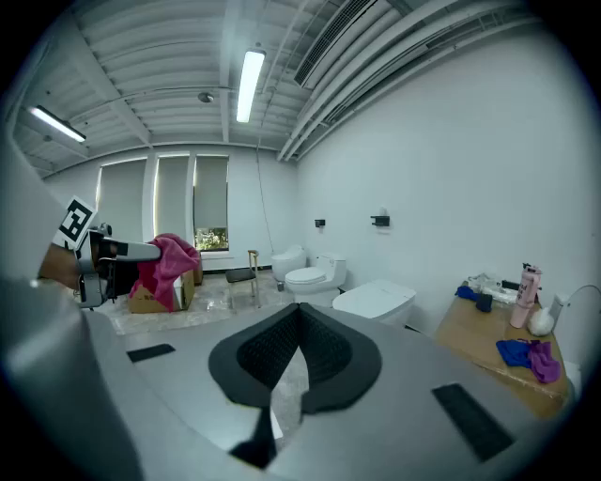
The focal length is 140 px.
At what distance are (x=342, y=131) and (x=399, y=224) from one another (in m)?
1.49

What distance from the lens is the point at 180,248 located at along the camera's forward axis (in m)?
0.21

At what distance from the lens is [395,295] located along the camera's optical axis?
3.074 ft

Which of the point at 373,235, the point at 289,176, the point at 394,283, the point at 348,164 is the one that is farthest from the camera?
the point at 289,176

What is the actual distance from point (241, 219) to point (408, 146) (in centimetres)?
285.9

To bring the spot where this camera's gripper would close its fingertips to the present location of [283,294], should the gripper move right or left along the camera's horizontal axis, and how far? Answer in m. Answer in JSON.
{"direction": "left", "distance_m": 0.269}

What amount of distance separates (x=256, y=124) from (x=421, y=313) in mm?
3502

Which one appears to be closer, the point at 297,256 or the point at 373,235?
the point at 373,235

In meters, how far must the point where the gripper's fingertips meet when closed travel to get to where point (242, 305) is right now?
1.86

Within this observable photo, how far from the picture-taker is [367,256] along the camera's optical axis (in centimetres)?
151.1

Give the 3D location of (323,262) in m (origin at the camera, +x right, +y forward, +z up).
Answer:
(0.271, 1.769, -0.288)

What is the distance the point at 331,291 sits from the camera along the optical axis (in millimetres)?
1654

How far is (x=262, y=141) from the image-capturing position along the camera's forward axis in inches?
100.48

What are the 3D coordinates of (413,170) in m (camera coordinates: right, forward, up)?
(0.949, 0.955, 0.591)

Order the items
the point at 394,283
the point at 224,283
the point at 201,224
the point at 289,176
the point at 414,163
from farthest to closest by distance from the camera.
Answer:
1. the point at 289,176
2. the point at 201,224
3. the point at 224,283
4. the point at 394,283
5. the point at 414,163

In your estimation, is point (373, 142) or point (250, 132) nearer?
point (373, 142)

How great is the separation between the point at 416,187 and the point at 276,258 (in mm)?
2142

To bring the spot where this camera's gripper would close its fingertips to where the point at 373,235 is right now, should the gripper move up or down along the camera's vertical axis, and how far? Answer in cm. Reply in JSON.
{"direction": "up", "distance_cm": 10.2}

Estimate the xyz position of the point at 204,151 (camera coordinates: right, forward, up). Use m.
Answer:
(-2.031, 2.327, 1.832)

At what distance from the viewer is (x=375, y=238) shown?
4.610ft

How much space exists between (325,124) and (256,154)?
1.68m

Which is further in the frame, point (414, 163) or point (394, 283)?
point (394, 283)

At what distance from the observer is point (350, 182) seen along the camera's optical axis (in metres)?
1.66

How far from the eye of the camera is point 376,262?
141.0 cm

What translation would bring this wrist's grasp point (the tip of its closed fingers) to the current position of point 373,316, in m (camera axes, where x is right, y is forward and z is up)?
(0.436, 0.639, -0.408)

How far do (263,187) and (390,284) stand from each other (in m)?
2.81

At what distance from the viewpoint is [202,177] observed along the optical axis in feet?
8.07
